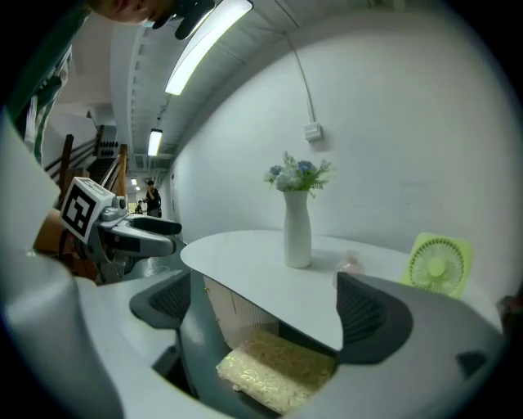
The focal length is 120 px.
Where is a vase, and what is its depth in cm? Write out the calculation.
Location: (297, 230)
Opposite edges: (284, 229), (310, 229)
Span in pixels = 310 − 284 = 26 px
Real span ≈ 7.6 cm
Distance from the camera = focal length × real span / span in pixels = 120 × 7.6 / 26 = 35.1 cm
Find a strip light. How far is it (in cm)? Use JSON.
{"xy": [155, 137], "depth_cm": 164.4}
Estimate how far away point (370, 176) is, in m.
0.460
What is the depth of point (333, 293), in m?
0.226
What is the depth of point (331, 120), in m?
0.536
